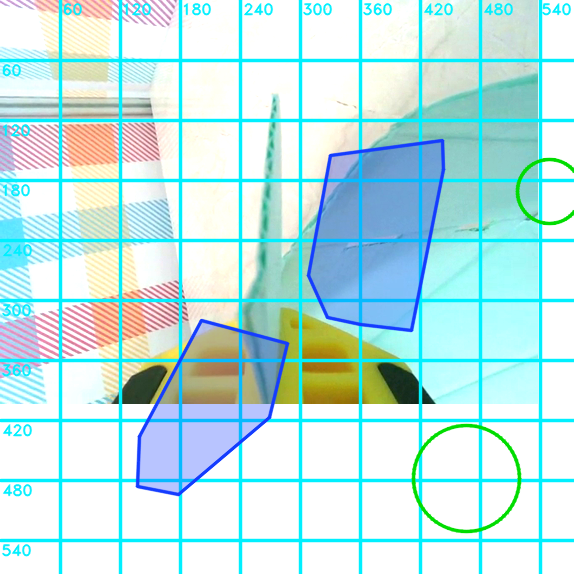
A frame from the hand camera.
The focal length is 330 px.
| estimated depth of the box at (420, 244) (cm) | 16.2 |
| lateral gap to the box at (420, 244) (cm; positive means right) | +7.5 |
